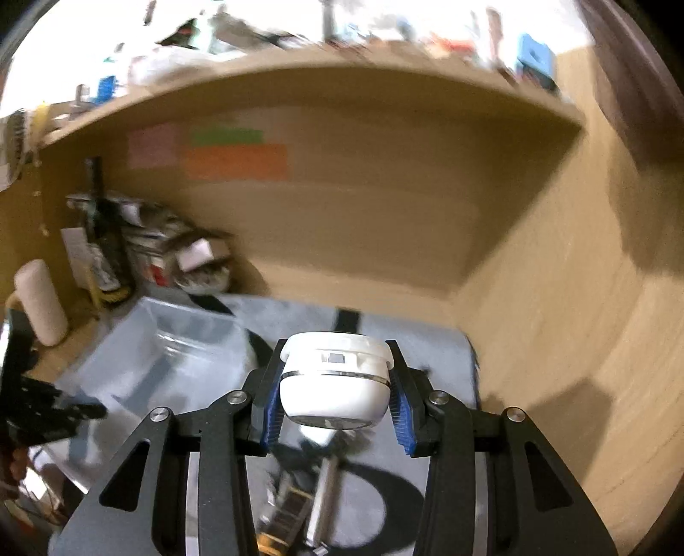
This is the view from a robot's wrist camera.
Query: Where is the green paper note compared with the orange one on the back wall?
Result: The green note is just above the orange one.
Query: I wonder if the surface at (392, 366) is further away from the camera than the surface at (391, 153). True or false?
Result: False
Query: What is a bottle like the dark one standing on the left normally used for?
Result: It is normally used for holding and pouring a drink.
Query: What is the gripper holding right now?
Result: A small, rounded white object
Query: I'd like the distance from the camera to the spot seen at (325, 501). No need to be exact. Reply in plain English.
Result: In camera coordinates, the spot seen at (325, 501) has a depth of 18 cm.
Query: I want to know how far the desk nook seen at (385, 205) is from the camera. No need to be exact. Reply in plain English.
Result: Relative to the camera, the desk nook seen at (385, 205) sits at a depth of 40 cm.
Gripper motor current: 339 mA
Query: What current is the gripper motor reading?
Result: 339 mA
